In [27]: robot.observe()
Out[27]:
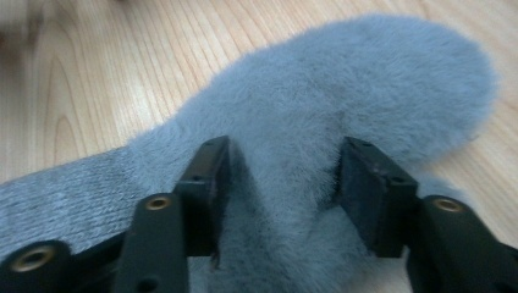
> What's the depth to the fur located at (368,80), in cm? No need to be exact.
10
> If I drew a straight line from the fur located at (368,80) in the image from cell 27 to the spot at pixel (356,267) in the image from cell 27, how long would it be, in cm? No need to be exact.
7
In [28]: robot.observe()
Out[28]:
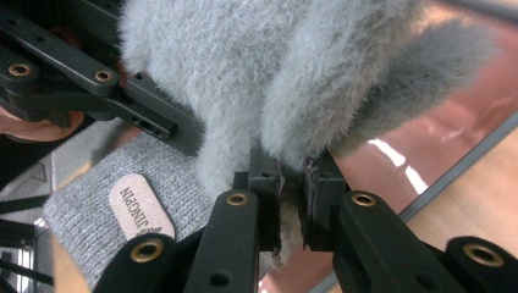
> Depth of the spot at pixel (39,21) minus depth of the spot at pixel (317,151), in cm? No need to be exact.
4
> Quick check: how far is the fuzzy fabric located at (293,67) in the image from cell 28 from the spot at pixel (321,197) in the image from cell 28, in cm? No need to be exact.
4
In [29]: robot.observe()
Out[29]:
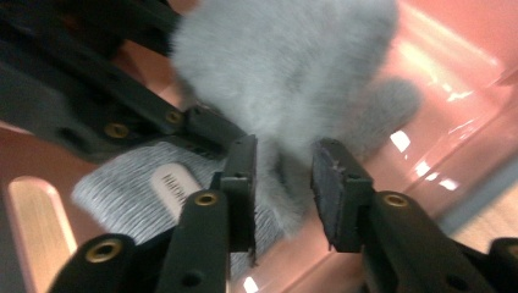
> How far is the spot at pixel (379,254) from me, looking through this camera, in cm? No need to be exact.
6
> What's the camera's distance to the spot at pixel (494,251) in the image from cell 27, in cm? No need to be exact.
5
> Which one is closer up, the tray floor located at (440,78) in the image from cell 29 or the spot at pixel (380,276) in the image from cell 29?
spot at pixel (380,276) in the image from cell 29
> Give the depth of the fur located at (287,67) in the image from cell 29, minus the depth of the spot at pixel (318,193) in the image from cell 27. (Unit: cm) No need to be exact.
3
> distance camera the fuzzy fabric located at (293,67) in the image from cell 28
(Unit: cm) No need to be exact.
8
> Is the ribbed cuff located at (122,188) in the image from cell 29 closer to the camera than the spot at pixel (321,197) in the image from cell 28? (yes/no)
no
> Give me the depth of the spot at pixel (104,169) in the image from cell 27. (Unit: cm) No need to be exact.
11
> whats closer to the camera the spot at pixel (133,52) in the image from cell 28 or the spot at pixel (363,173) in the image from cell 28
spot at pixel (133,52) in the image from cell 28
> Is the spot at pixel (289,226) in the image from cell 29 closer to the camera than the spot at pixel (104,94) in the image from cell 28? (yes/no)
no
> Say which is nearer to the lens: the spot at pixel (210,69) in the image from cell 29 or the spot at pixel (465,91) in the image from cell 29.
spot at pixel (210,69) in the image from cell 29
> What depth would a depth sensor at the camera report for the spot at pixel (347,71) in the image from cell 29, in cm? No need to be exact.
12
